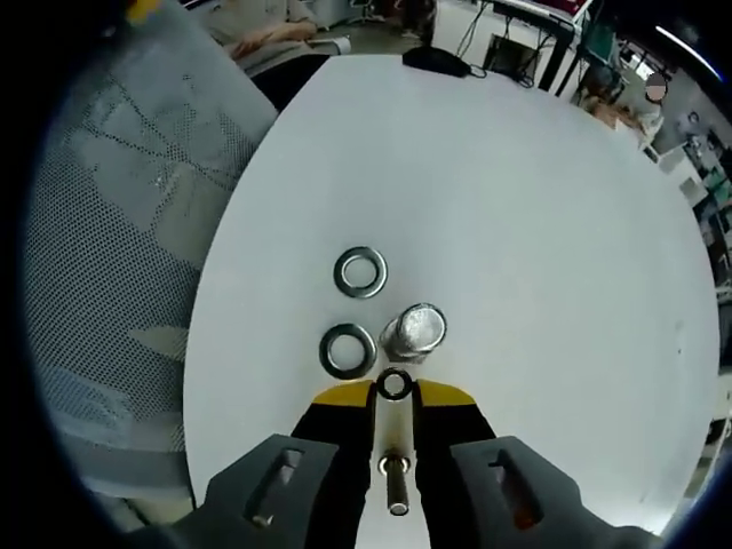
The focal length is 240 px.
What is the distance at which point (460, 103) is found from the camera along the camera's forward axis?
0.798ft

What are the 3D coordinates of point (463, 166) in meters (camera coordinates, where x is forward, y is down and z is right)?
(0.201, -0.100, 0.074)

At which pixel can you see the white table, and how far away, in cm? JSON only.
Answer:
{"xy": [515, 206], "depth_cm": 18.7}

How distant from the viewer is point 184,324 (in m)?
0.164

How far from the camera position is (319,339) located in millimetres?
150

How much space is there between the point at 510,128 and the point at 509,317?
9.21 inches

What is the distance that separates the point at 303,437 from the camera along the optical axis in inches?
2.42

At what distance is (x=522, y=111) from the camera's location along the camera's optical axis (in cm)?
25.0

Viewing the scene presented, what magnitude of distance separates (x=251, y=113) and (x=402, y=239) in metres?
0.243

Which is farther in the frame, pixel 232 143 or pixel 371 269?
pixel 232 143

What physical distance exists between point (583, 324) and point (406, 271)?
0.535 feet

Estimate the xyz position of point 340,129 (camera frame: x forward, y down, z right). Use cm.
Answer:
(21.7, -15.1, -4.6)

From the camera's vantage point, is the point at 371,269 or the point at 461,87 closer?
the point at 371,269

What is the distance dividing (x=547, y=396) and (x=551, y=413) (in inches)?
0.67

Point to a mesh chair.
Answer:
(103, 217)

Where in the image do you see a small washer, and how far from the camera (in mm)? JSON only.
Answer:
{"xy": [395, 384], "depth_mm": 129}

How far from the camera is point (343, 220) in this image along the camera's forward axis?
0.179 m

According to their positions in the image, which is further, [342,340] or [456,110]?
[456,110]

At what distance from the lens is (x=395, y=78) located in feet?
0.868

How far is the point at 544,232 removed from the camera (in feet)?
0.590
